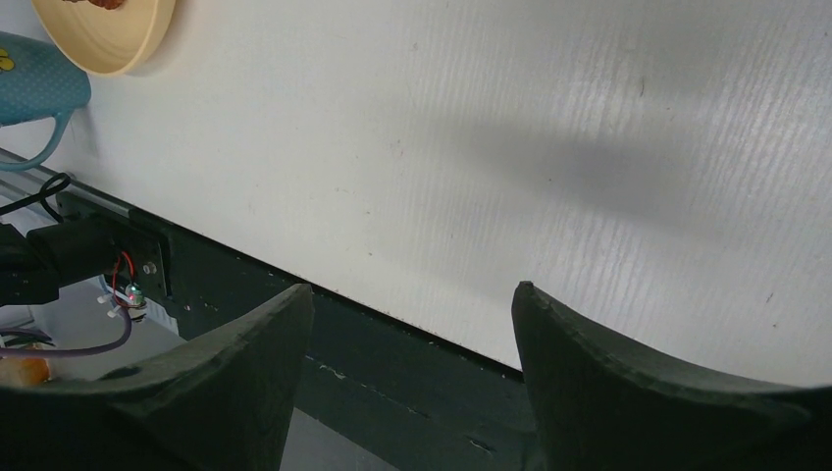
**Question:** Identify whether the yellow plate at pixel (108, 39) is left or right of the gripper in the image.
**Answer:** In this image, the yellow plate at pixel (108, 39) sits on the gripper's left.

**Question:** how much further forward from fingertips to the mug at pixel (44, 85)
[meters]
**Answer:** The fingertips would draw level with the mug at pixel (44, 85) after a forward move of 0.253 meters.

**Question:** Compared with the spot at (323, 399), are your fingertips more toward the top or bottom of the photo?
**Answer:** The fingertips are closer to the top edge than the spot at (323, 399).

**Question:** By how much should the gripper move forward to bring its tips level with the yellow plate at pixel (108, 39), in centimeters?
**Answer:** To be level with the yellow plate at pixel (108, 39), the gripper must still advance 27.5 centimeters.

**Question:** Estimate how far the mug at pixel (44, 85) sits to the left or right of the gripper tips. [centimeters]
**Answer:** Taken left-right from the claw, the mug at pixel (44, 85) is located 32.2 centimeters to the left.

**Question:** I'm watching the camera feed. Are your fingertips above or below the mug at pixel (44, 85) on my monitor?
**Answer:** The fingertips appear below the mug at pixel (44, 85) in the camera image.

